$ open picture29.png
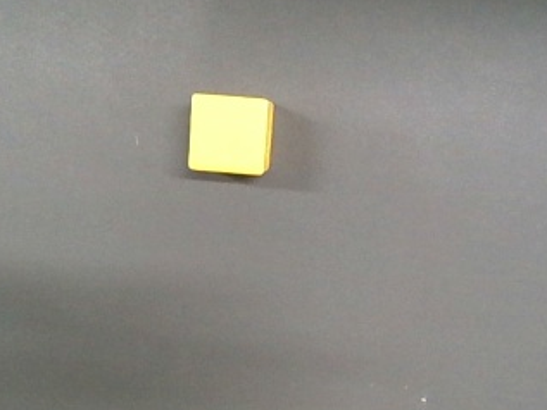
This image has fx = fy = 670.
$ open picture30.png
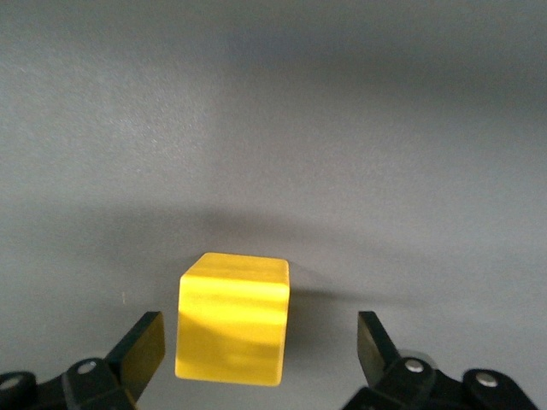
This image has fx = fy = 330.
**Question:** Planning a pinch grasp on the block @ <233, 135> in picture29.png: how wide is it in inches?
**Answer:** 2.2 inches

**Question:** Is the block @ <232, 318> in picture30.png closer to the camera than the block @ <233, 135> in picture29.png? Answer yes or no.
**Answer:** Yes

